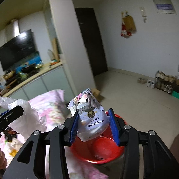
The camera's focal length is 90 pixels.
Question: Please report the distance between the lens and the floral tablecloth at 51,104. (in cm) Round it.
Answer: 44 cm

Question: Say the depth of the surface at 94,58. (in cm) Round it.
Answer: 219 cm

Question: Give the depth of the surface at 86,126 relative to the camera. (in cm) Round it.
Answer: 10 cm

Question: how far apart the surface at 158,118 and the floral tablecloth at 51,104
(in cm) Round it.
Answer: 118 cm

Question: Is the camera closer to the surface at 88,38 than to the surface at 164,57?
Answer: nope

